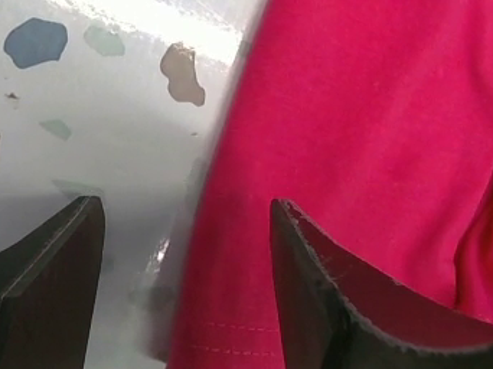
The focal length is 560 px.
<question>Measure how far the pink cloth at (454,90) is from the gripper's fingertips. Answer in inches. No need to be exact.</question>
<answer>~4 inches</answer>
